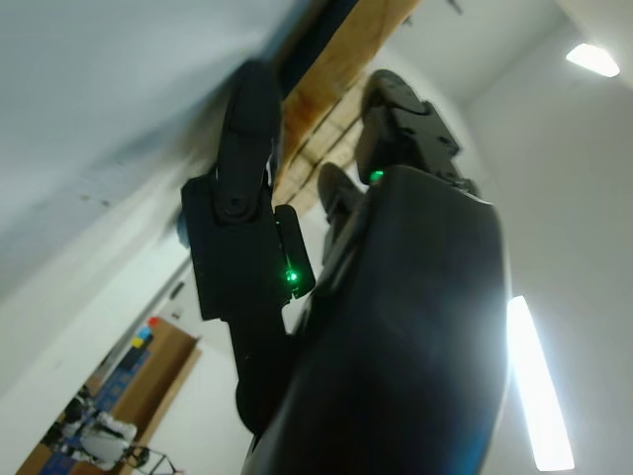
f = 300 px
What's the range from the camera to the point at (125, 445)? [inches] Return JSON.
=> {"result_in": 35.8}
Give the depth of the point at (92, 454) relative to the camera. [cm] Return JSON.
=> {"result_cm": 84.6}
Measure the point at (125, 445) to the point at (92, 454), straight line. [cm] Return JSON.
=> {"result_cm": 8.9}
